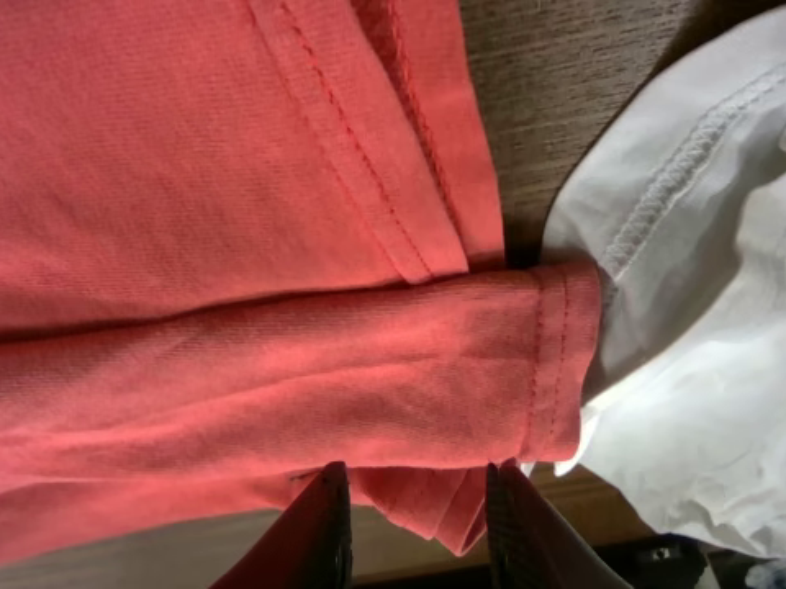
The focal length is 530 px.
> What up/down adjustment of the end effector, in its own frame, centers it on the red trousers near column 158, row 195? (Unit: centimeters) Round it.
up by 5
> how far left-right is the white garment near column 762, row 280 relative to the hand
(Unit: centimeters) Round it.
right by 7
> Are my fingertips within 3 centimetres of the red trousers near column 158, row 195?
no
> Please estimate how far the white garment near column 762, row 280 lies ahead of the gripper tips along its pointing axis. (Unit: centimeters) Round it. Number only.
3
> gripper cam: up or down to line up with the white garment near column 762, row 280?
up
